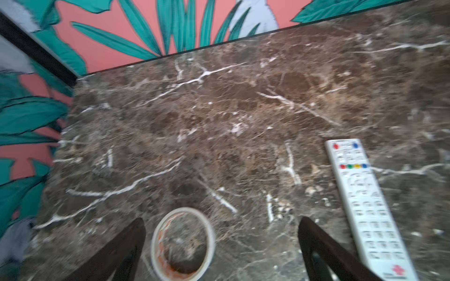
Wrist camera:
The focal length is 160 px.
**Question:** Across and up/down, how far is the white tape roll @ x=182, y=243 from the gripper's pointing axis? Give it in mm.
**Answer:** 57 mm left / 165 mm down

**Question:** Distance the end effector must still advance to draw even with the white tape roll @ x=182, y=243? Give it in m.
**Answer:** 0.09 m

